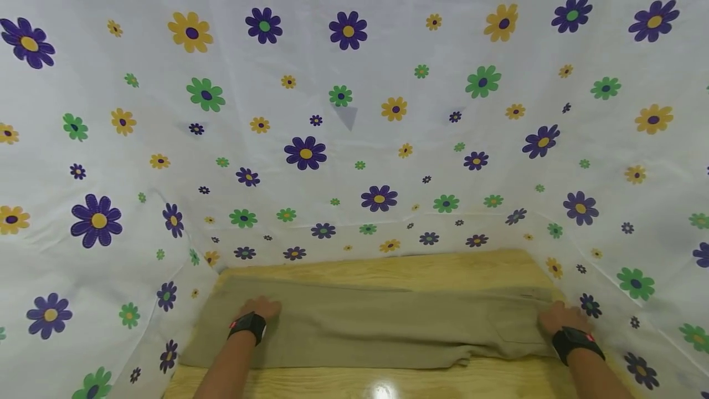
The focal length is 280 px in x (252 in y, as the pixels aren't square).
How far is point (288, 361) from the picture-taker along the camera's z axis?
0.658 m

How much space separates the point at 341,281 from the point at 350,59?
653mm

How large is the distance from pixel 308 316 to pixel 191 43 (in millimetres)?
707

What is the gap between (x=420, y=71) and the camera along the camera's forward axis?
586mm

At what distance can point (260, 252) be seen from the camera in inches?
34.83

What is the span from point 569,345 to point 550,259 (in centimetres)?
34.6

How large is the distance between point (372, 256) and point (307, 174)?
0.396 metres

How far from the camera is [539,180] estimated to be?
77.9 centimetres

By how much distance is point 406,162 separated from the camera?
28.29 inches

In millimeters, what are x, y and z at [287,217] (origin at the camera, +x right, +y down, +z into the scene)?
(-218, 55, 781)

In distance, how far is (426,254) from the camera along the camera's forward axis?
3.168 ft

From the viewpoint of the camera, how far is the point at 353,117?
0.632 metres

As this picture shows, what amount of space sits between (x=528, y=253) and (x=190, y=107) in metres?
1.031

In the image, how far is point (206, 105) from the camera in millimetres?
585

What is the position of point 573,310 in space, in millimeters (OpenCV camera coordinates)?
(481, 286, 656)

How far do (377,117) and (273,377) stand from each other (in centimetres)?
69.3

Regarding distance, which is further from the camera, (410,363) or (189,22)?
(410,363)

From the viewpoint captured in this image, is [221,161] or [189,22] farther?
[221,161]

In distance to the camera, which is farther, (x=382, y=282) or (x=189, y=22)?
(x=382, y=282)

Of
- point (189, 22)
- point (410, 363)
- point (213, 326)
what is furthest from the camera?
point (213, 326)

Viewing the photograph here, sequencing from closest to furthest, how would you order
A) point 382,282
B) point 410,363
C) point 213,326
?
point 410,363 → point 213,326 → point 382,282

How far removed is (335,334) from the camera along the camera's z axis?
693 millimetres

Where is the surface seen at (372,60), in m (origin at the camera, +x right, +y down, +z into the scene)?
(0.013, -0.308, 0.564)
